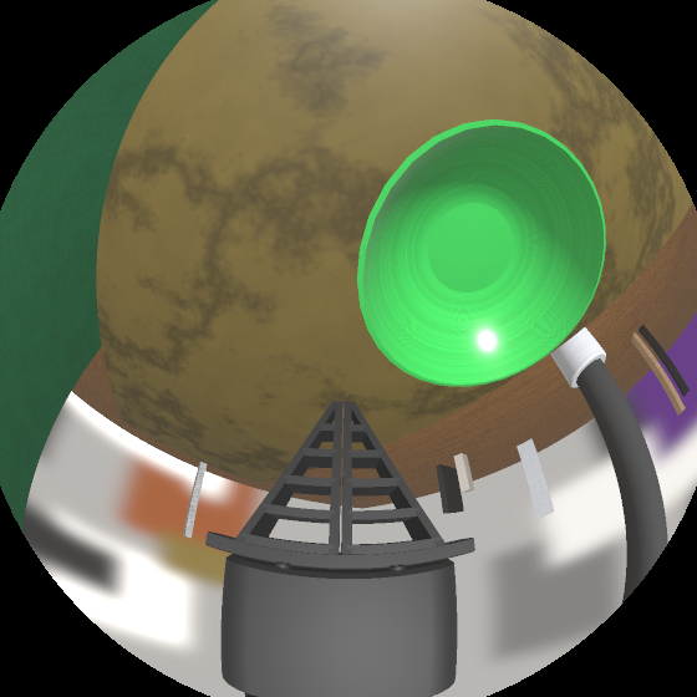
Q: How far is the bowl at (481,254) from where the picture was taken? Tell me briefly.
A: 15.5 cm or so.
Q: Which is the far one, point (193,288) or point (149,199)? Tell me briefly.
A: Point (193,288) is farther.
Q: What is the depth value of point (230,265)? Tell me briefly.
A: I'd estimate 16.8 cm.
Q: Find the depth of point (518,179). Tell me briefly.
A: About 9.7 cm.
